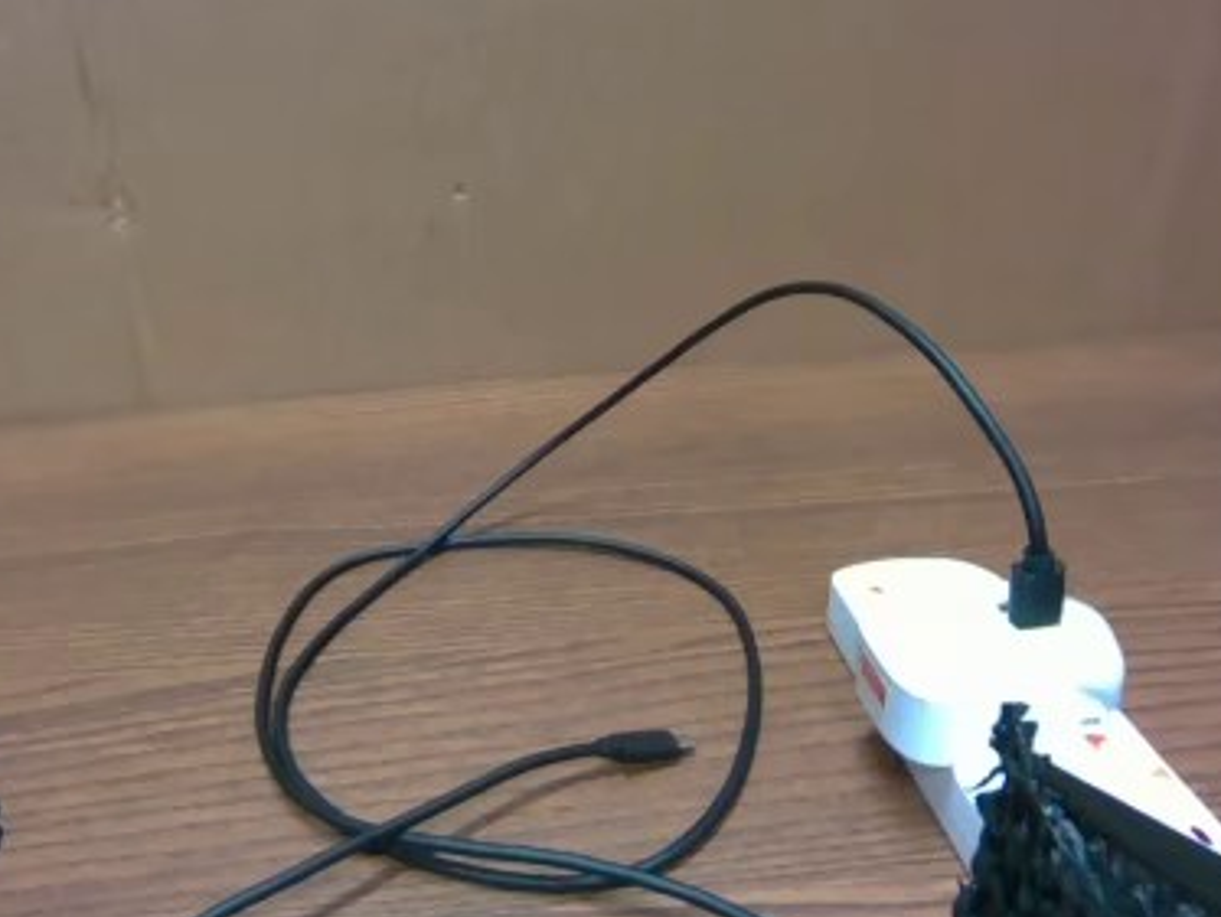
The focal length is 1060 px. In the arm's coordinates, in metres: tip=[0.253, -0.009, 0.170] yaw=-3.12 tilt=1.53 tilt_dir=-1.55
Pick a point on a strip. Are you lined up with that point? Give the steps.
Strip: at (961, 654)
Going straight down, the gripper lands: below the picture
Offset right in the picture ~ 0.129 m
Offset up in the picture ~ 0.173 m
Picture right, in the arm's axes = (cos(yaw), sin(yaw)) = (cos(-3.12), sin(-3.12)) = (-1.000, -0.022)
Picture up, in the arm's axes = (-sin(yaw), cos(yaw)) = (0.022, -1.000)
Move = offset right * picture right + offset up * picture up = 0.129 * (-1.000, -0.022) + 0.173 * (0.022, -1.000) = (-0.125, -0.176) m
Target = tip + move = (0.253, -0.009) + (-0.125, -0.176) = (0.128, -0.185) m
Distance to move = sqrt((-0.125)**2 + (-0.176)**2) = 0.216 m
Lined up (within 0.02 m)? 0.216 >= 0.02, so no
